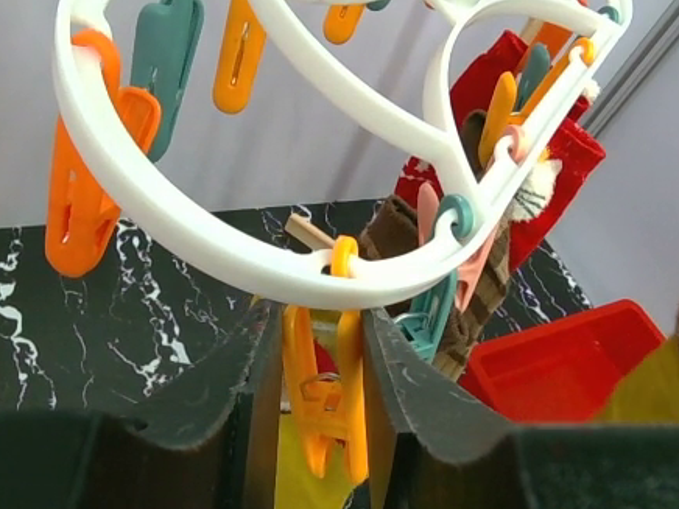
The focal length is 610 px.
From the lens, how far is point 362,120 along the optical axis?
0.175m

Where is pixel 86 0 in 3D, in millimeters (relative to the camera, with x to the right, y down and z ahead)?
(-62, -62, 145)

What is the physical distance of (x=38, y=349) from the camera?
1.841ft

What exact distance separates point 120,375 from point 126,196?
492 mm

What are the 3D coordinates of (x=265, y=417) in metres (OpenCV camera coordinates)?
(-0.012, 0.027, 0.100)

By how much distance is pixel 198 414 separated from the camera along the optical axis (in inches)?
3.13

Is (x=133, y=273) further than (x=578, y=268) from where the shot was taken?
No

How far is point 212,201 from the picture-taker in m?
0.725

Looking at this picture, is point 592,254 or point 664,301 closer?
point 664,301

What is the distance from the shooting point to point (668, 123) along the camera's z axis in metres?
0.794

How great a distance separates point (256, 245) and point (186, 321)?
528 millimetres

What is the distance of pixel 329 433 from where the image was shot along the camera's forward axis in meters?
0.174

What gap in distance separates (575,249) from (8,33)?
2.643 feet

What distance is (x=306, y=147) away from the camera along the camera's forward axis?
711 millimetres

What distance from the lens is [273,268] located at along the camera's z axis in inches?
5.03

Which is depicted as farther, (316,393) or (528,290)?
(528,290)

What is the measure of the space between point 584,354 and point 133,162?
0.766m

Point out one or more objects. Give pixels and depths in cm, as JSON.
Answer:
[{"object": "orange peg", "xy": [329, 400], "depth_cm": 16.8}]
